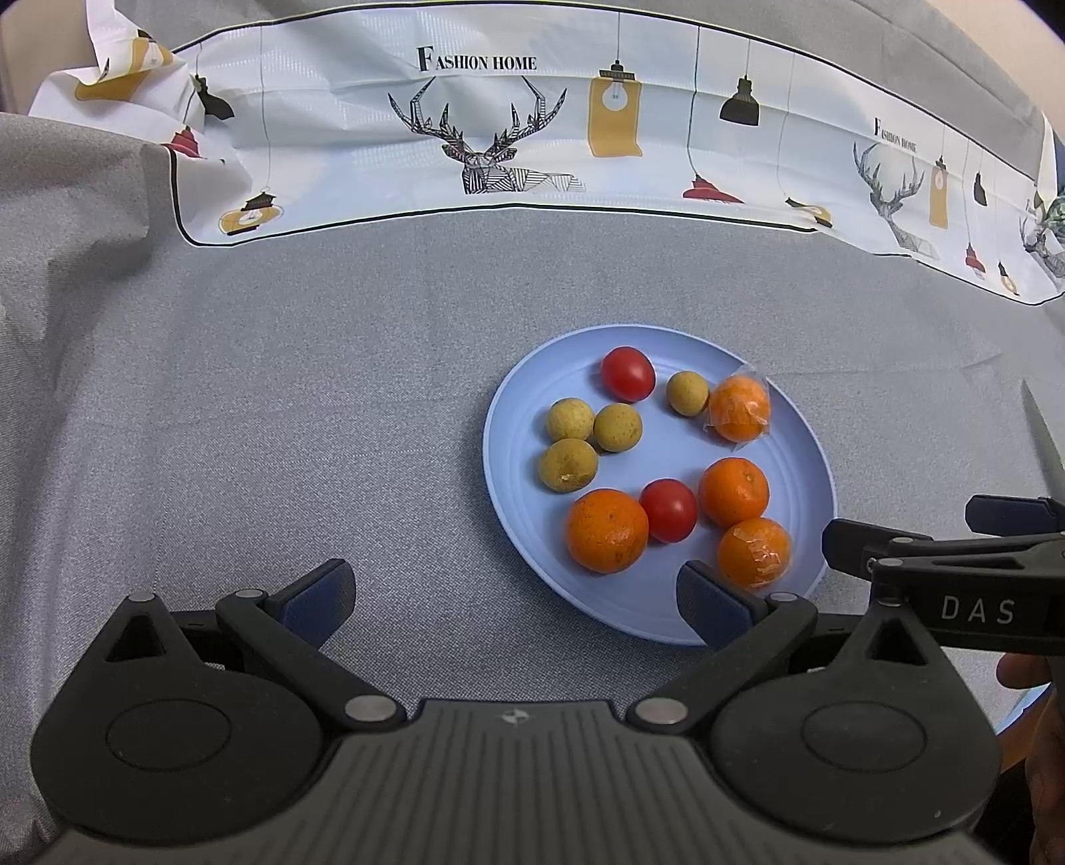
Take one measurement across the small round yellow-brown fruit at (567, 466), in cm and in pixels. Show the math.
Real size ≈ 3.0 cm
Endpoints: (548, 486), (590, 444)
Size in the image = √((590 - 548)² + (486 - 444)²) = 59 px
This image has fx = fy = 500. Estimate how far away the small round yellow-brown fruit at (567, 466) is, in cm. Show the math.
Depth = focal length × real size / size in the image = 500 × 3.0 / 59 = 25.4 cm
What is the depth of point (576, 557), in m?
0.22
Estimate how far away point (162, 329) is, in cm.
29.2
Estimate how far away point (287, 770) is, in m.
0.04
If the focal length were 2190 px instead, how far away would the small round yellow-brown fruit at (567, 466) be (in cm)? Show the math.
Depth = focal length × real size / size in the image = 2190 × 3.0 / 59 = 111.4 cm
